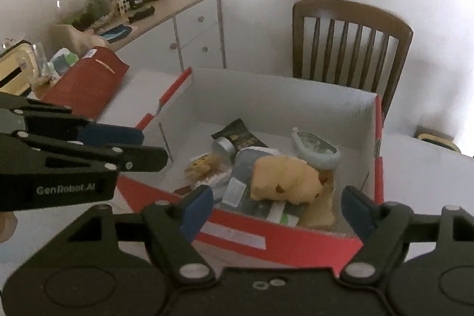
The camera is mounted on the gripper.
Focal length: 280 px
Query: open gripper how much for the tan plush toy located at (279, 177)? I need it in centimetres. Return JSON.
Result: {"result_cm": 4.2}
Query: What distance separates the tan plush toy located at (279, 177) from the camera? I need it in centimetres. Return JSON.
Result: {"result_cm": 25.9}
Query: Figure out the length of the tan plush toy located at (279, 177). I need it in centimetres. Return JSON.
Result: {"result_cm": 6.6}
